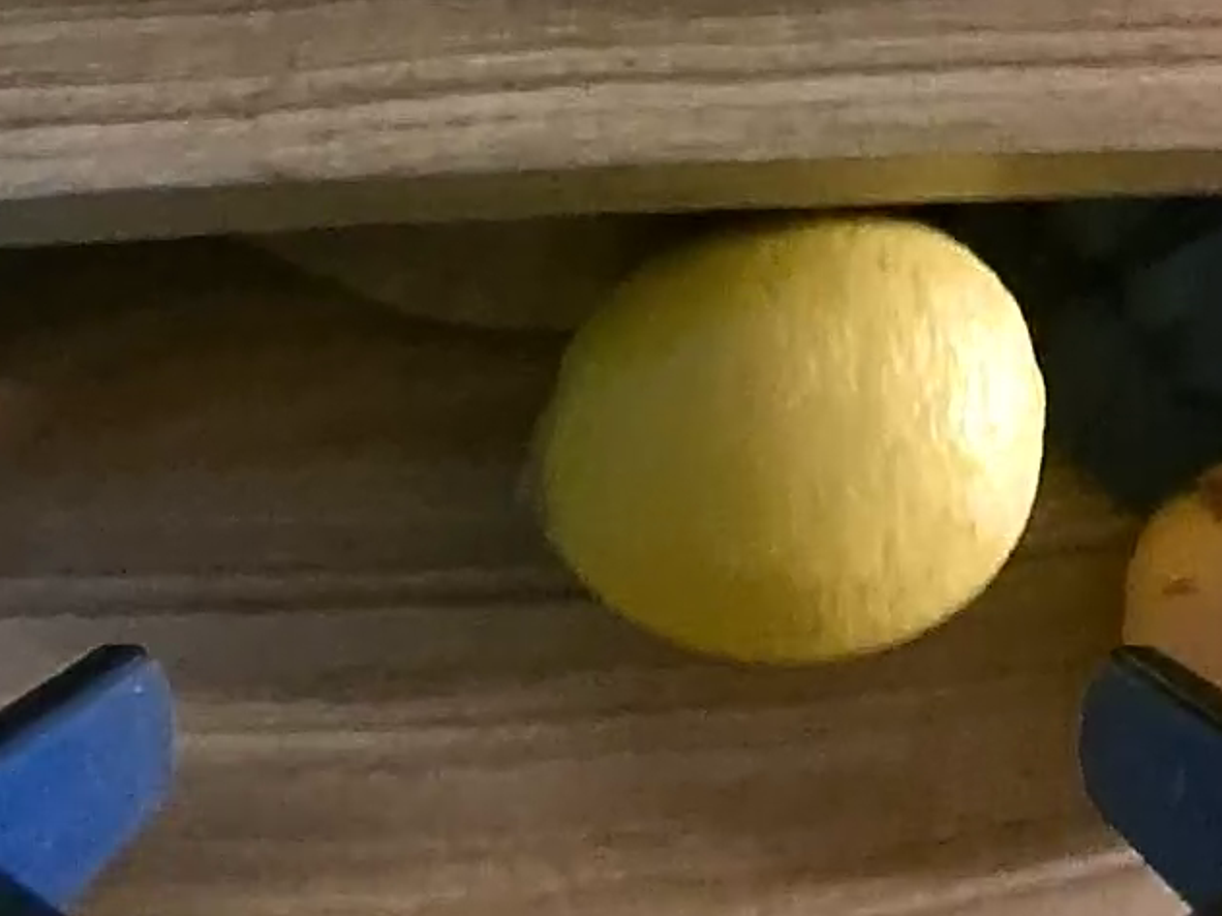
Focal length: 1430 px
### is the lemon thinner than 0.041 m across
no

